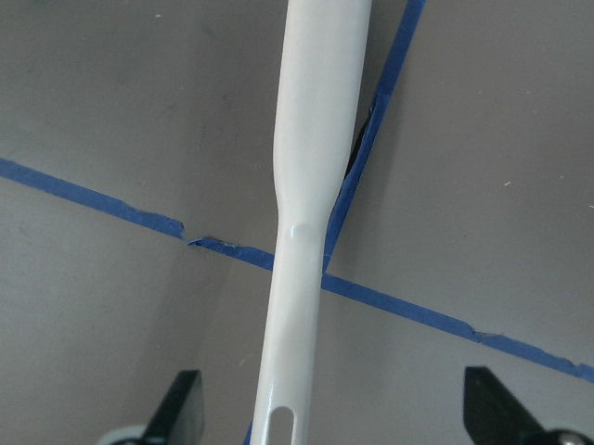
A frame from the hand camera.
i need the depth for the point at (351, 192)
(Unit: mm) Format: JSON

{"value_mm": 257}

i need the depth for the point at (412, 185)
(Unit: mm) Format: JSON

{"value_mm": 260}

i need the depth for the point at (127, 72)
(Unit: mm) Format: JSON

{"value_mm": 243}

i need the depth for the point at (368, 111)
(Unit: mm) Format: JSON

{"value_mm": 253}

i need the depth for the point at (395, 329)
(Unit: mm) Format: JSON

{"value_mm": 268}

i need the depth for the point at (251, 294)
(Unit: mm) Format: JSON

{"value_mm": 260}

